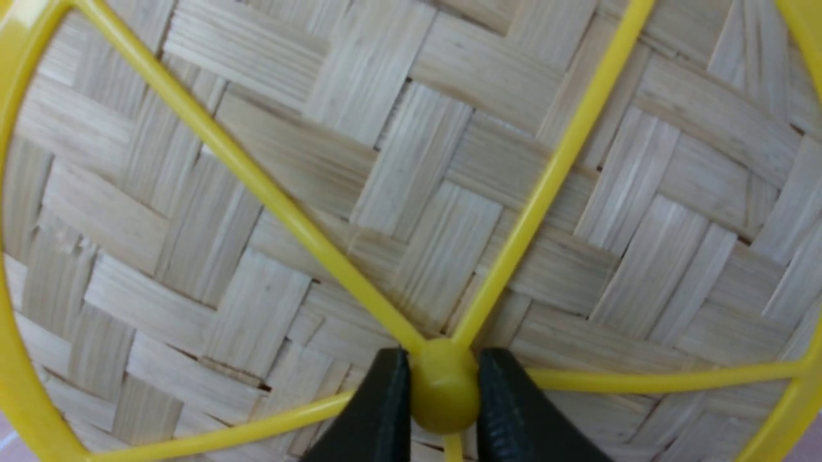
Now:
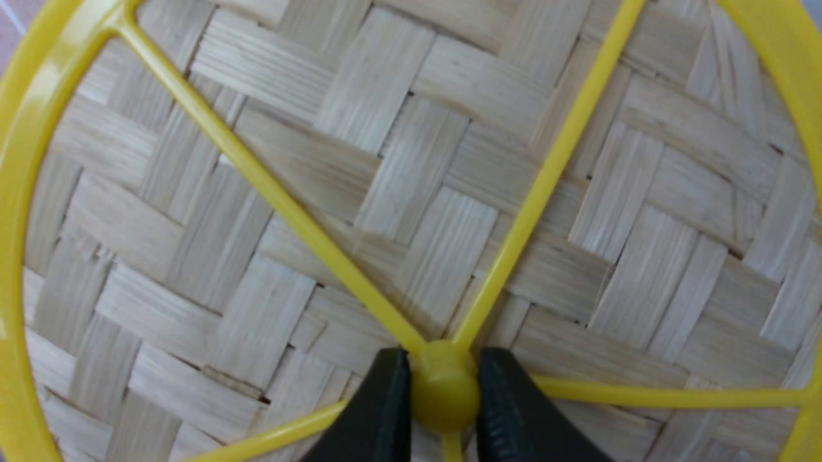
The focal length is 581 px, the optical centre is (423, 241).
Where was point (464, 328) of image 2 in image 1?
moved
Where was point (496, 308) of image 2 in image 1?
moved
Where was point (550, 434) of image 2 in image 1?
on the gripper
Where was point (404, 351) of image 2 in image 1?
on the gripper
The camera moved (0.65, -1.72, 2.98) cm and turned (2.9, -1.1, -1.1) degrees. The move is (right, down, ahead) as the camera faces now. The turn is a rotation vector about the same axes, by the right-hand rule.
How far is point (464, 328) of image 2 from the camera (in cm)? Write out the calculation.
In image 1: it moved, so can't triangulate
Depth ≈ 12.0 cm
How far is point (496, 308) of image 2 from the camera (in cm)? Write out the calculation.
In image 1: it moved, so can't triangulate
Depth ≈ 12.3 cm
